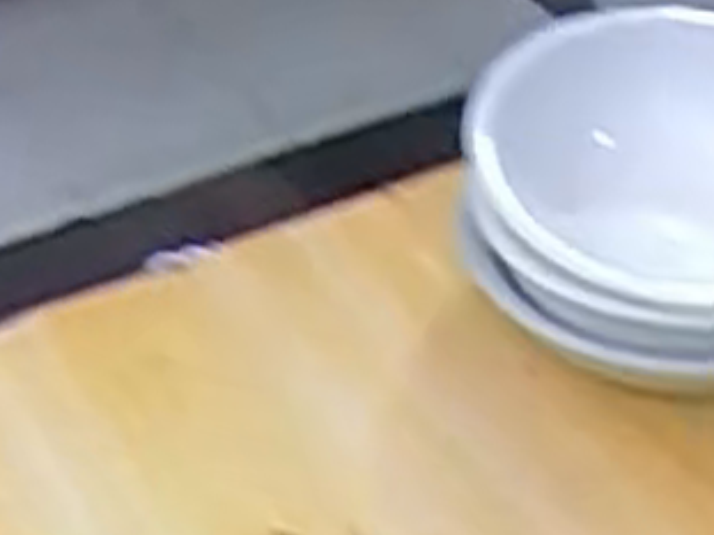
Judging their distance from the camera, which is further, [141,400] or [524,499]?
[141,400]

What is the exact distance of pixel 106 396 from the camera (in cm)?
107.0

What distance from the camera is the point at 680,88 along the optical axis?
990 millimetres

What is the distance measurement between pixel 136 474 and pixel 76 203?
4.584 ft

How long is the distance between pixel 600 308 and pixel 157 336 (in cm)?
29.0

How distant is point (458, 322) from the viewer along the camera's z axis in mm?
1009

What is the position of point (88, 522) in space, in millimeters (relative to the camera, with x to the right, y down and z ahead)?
(-141, 134, 969)

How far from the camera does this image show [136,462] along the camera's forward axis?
1015mm

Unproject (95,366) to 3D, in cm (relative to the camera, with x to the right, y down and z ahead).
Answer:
(-15.3, 5.8, 107.8)

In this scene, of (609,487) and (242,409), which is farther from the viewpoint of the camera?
(242,409)

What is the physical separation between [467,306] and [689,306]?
151 millimetres

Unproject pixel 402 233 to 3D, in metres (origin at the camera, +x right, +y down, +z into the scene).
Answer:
(0.027, -0.020, 1.065)

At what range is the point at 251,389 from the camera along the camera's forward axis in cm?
104.2

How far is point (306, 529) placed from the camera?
96.0 cm

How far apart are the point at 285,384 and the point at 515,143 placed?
0.622 feet

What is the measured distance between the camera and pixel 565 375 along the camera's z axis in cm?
96.4

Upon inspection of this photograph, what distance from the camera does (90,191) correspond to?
2376 mm

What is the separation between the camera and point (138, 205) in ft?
7.492

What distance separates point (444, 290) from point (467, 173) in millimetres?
68

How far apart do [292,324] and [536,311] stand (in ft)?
0.513

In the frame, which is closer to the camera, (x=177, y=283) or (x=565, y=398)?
(x=565, y=398)
